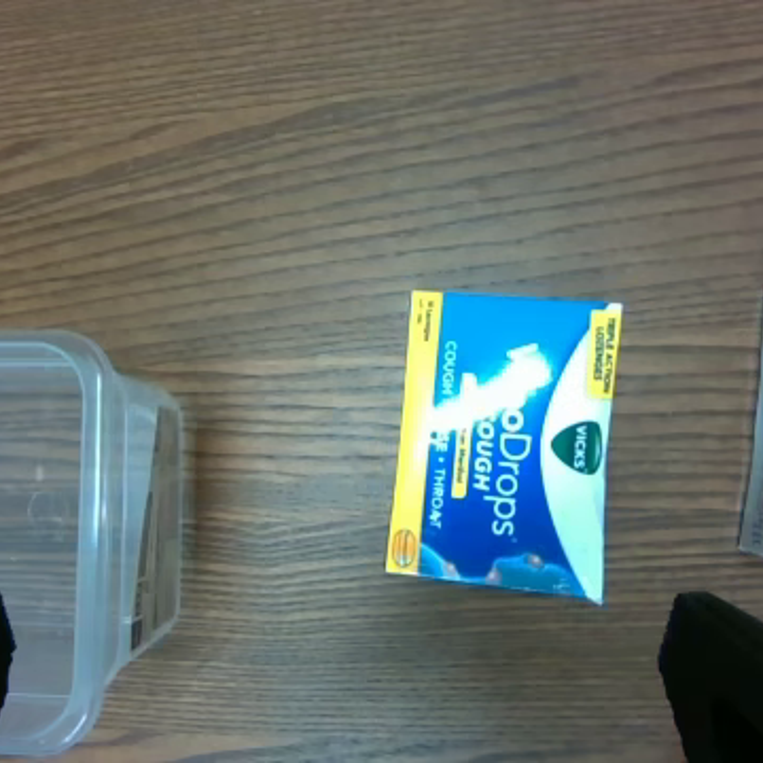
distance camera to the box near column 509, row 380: 0.265m
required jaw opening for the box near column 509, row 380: 0.077m
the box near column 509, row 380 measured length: 0.111m
